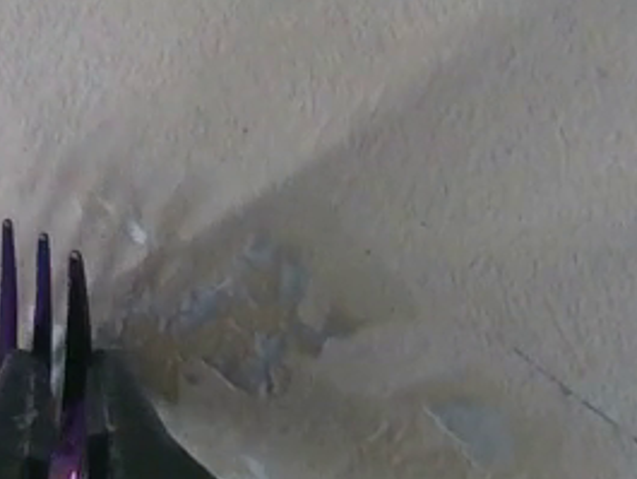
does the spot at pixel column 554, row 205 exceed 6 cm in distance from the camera Yes
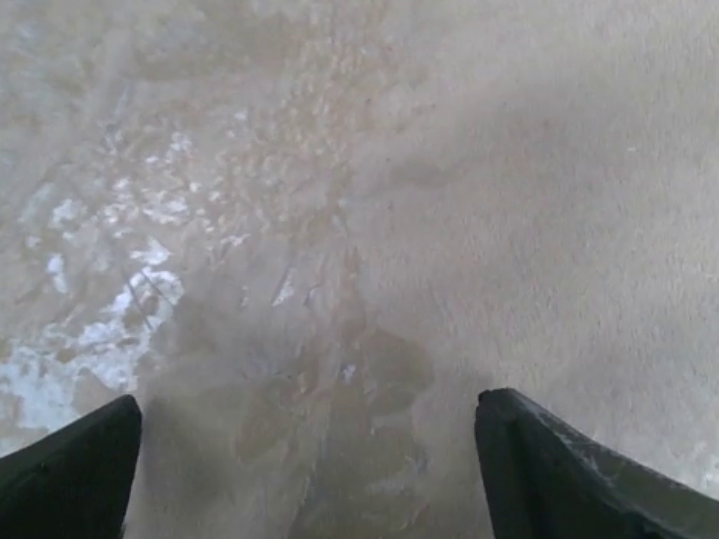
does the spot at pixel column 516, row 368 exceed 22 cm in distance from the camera No
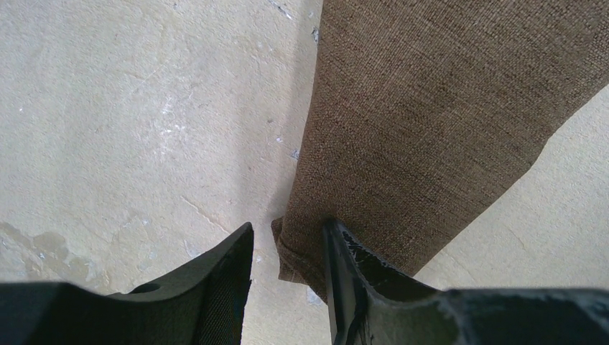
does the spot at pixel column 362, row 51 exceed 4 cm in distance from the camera Yes
